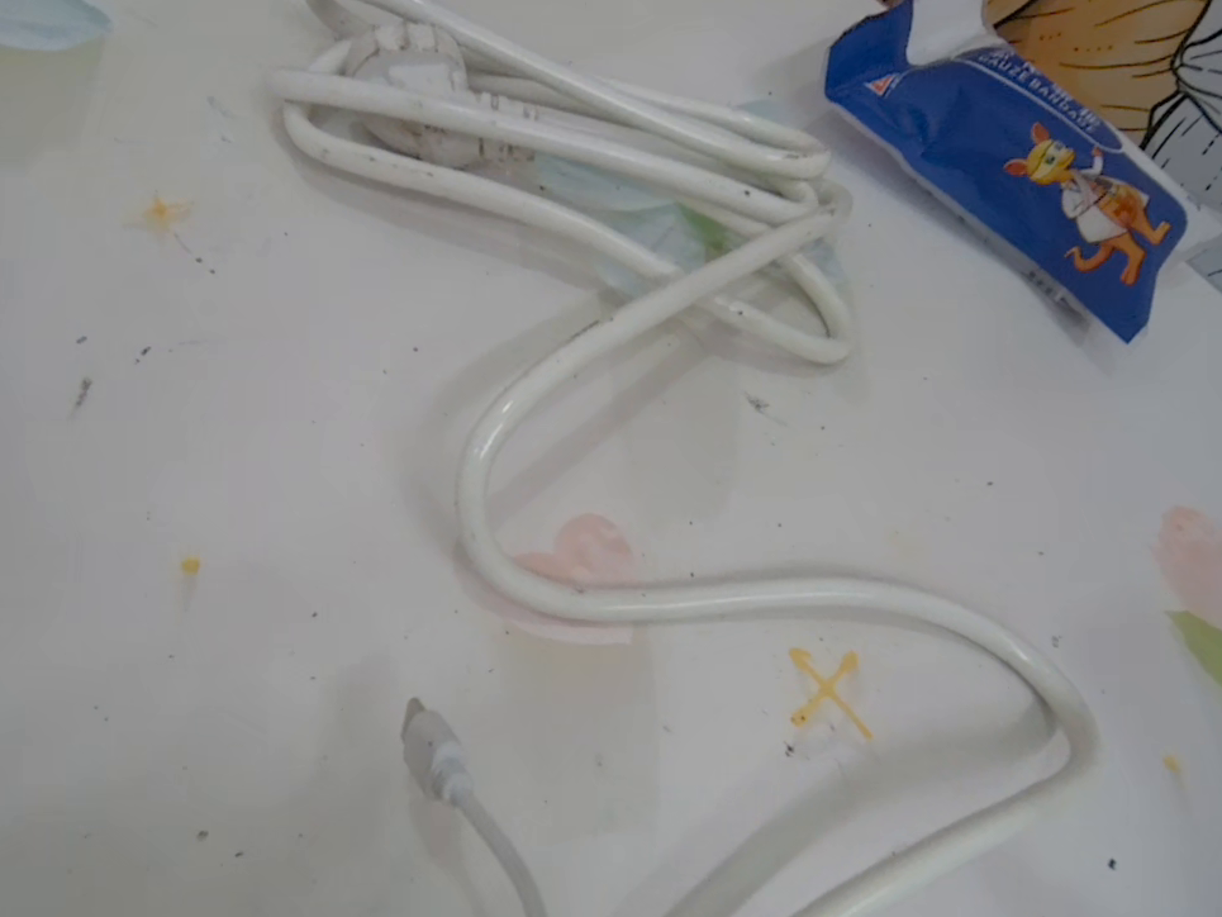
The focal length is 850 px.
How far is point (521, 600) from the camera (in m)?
0.20
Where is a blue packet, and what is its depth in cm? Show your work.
Pixel: (1001, 142)
Edges: (883, 13), (1164, 269)
Apparent span = sqrt((1164 - 883)^2 + (269 - 13)^2) = 380 px
Actual span: about 13.2 cm
Depth = focal length * actual span / apparent span = 850 * 13.2 / 380 = 29.5 cm
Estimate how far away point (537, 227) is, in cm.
26.4
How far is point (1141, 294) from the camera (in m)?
0.28
